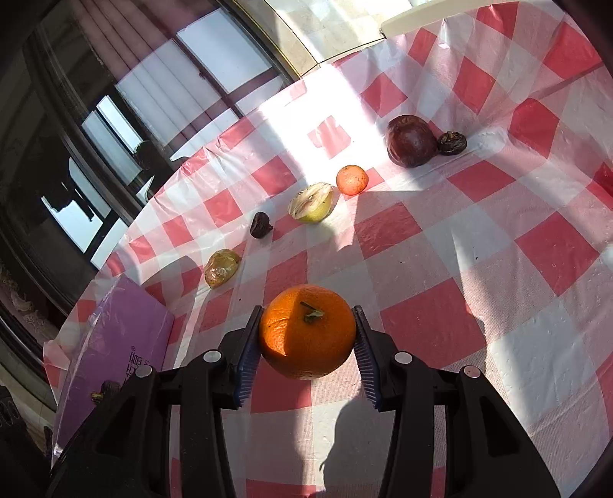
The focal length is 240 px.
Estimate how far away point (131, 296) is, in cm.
27.7
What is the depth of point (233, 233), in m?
0.406
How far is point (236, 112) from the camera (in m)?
1.750
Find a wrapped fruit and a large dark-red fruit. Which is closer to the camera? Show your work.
Wrapped fruit: pixel (222, 268), depth ≈ 31.2 cm
Large dark-red fruit: pixel (411, 141), depth ≈ 22.2 cm
Depths: 22.2 < 31.2
Closer to the camera: large dark-red fruit
